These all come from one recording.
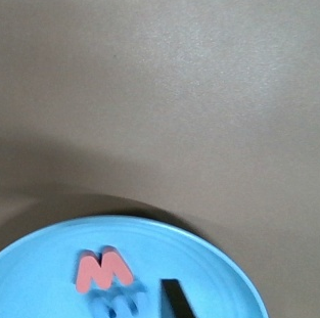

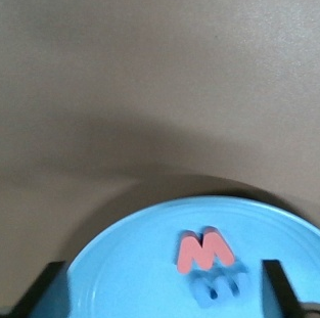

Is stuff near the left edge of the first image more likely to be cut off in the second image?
no
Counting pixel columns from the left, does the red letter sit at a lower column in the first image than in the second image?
yes
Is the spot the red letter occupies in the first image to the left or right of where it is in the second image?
left
